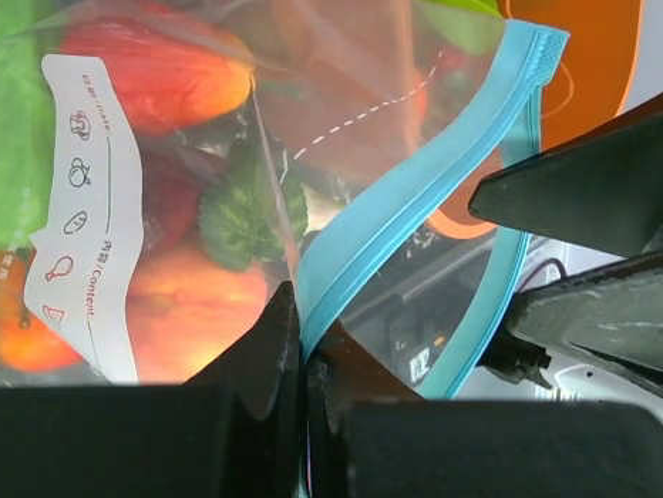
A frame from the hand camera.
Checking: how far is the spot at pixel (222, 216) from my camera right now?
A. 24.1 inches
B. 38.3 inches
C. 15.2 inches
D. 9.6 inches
D.
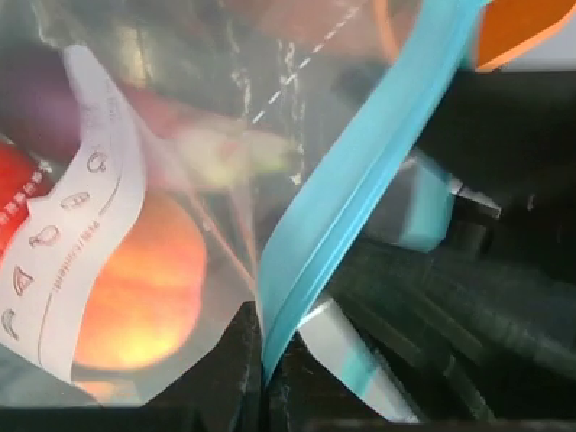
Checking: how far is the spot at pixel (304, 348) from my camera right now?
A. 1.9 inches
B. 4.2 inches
B.
